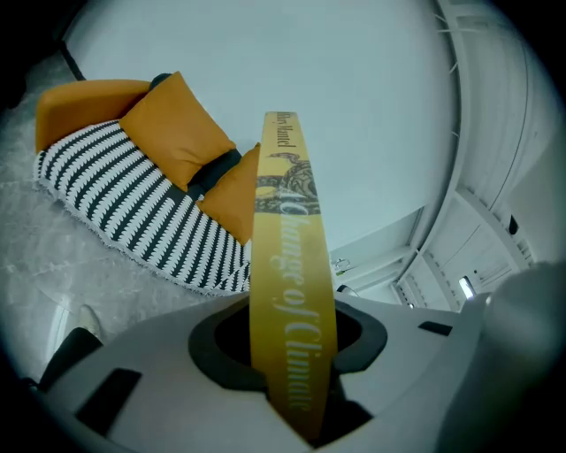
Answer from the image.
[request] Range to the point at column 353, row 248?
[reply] About 221.7 cm
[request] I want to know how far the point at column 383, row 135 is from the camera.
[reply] About 71.6 cm
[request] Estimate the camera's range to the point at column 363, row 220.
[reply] About 133.4 cm
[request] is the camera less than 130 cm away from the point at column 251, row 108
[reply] Yes
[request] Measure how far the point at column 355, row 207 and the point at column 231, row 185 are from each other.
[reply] About 109.7 cm
